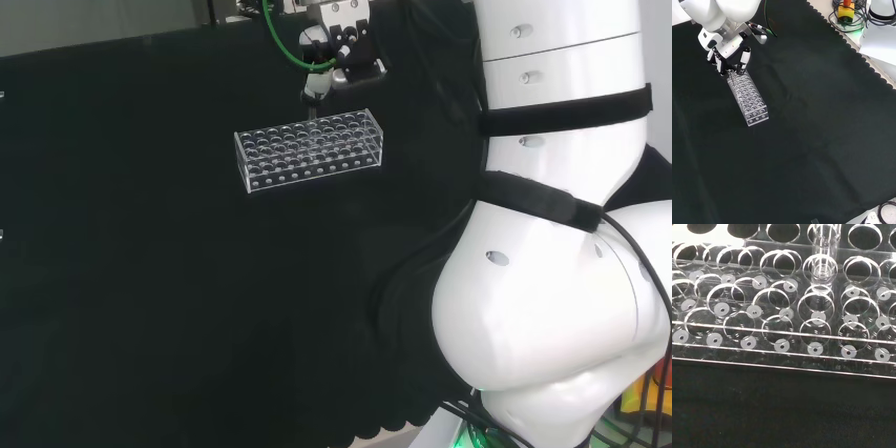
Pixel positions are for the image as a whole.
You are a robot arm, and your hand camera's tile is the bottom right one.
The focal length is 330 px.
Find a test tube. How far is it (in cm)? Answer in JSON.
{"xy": [825, 245], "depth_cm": 19.1}
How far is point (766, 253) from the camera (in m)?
0.194
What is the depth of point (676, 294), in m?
0.217
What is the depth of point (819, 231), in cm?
18.8
